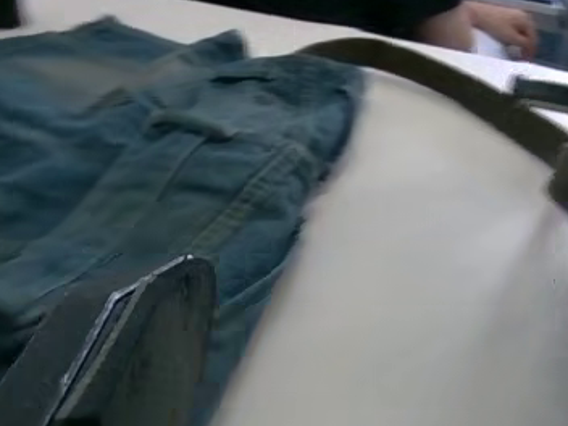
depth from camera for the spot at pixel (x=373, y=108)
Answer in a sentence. It's about 54.3 centimeters away.
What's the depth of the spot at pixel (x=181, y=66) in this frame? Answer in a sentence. The depth is 57.3 centimeters.
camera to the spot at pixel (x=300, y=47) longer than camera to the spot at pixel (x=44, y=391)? Yes
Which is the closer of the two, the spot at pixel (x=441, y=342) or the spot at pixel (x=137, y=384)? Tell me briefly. The spot at pixel (x=137, y=384).
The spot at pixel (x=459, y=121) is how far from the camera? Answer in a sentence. That's 53.1 centimeters.
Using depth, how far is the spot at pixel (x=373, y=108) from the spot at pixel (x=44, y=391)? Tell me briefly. Best guess: 50.2 centimeters.
